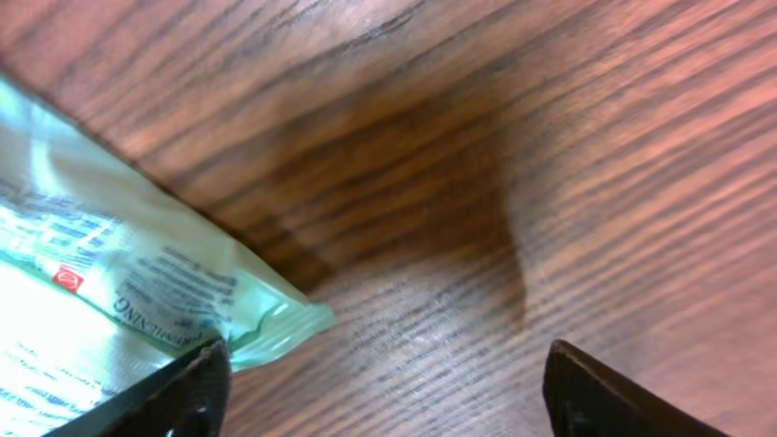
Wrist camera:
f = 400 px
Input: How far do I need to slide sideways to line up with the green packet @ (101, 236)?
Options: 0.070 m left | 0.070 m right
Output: 0.070 m left
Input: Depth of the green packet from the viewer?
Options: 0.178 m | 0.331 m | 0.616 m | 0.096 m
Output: 0.096 m
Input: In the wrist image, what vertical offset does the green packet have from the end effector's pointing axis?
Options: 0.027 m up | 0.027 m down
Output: 0.027 m up
